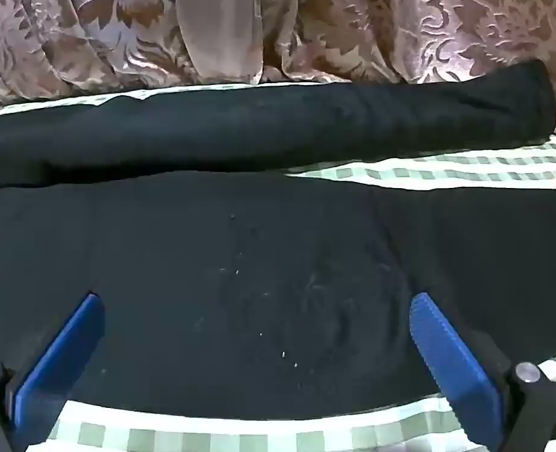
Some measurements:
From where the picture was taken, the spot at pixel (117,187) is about 11 inches away.
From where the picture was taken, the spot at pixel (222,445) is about 6 inches away.
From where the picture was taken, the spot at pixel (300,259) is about 10 inches away.
